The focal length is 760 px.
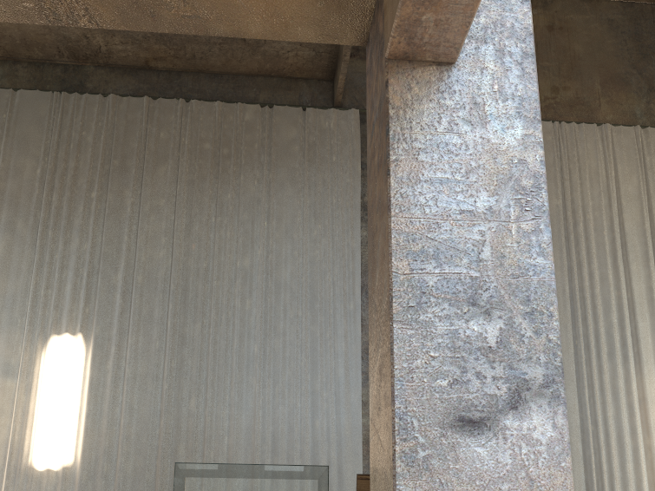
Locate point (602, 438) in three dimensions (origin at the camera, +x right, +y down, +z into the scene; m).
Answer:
(4.28, 3.00, 11.65)

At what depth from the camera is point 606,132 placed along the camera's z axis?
1386cm

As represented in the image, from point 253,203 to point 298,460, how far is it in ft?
14.0

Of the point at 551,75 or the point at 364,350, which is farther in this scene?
the point at 551,75

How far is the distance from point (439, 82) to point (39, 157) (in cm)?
1043

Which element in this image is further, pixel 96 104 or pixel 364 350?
pixel 96 104

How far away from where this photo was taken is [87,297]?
462 inches

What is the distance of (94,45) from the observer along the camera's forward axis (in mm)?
13127

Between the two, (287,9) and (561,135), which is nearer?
(287,9)

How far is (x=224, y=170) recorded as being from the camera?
1285 centimetres

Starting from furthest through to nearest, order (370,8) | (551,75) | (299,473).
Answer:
(299,473) → (551,75) → (370,8)

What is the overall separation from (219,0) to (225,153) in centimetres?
897

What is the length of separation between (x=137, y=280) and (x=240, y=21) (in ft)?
27.1

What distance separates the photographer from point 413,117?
3.54 metres

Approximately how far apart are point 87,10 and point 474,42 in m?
2.02

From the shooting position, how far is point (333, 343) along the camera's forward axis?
11.9m

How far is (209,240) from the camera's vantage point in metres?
12.4

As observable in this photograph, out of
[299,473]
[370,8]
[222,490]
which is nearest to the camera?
[370,8]

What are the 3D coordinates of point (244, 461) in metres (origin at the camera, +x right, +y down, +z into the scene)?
(-1.23, 3.18, 11.00)

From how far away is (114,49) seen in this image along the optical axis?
43.4 ft

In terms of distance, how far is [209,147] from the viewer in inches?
512

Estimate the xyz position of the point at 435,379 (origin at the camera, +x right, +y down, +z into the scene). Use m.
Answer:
(0.44, 0.54, 3.06)

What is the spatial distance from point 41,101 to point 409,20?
11016 millimetres
